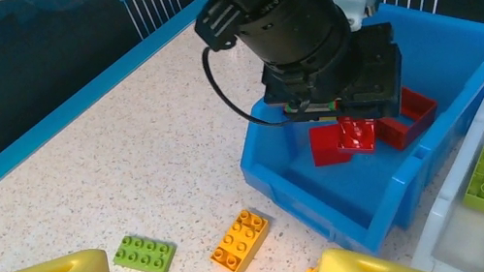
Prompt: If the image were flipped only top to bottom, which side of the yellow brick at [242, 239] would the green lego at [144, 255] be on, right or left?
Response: left

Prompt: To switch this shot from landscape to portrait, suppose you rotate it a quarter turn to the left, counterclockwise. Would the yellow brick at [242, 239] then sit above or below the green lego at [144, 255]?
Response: above

